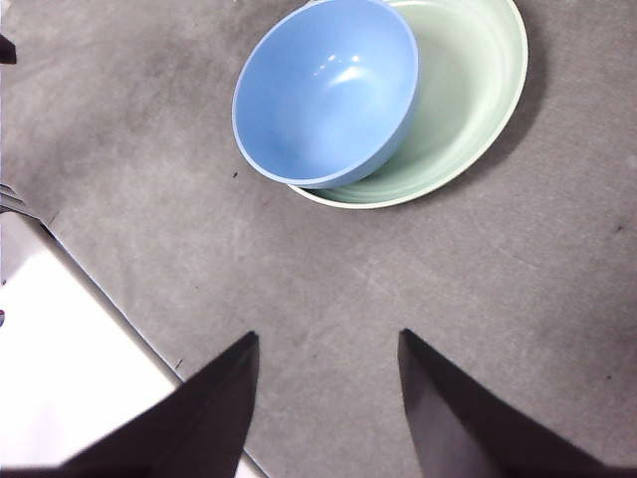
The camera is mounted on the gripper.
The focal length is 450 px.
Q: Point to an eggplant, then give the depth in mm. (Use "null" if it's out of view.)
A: null
Q: Find the plate. Give the pixel, then the depth in mm. (Use "null" if it's out of view.)
A: (468,100), 306 mm
Q: So how far away from us is the spot at (426,47) in this picture? Report lengths in mm. Roughly is fine.
A: 345 mm.
Q: Compute the depth of the spot at (8,288) in camera coordinates. Report lengths in mm. Roughly is fine.
A: 446 mm.
